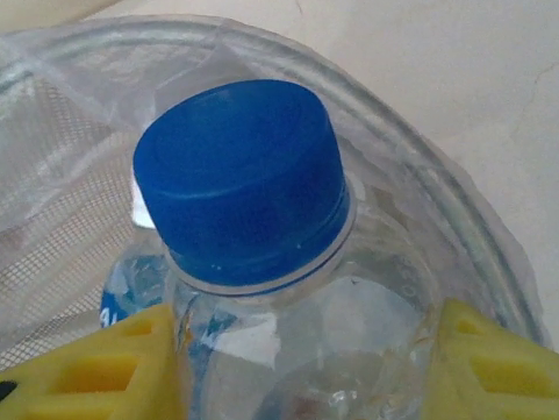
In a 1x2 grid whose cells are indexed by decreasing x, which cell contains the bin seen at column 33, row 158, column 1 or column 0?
column 1
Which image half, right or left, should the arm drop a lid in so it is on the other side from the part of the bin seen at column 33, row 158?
right
